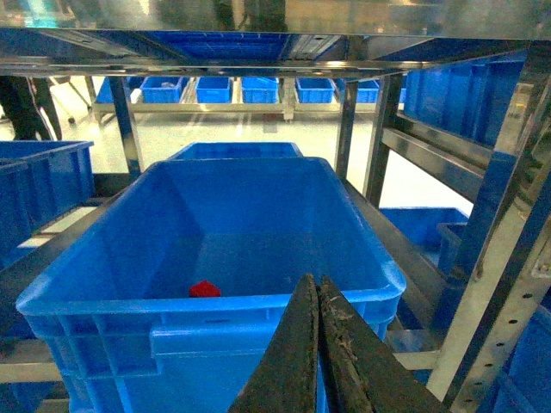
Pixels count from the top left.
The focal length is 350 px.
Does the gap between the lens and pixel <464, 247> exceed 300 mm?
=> Yes.
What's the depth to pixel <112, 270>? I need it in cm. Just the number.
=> 41.9
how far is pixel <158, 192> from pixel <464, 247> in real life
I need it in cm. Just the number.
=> 48.6
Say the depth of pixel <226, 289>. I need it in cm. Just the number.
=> 56.6
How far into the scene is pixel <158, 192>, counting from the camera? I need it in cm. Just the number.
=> 61.4
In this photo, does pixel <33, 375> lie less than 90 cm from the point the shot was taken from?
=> Yes.
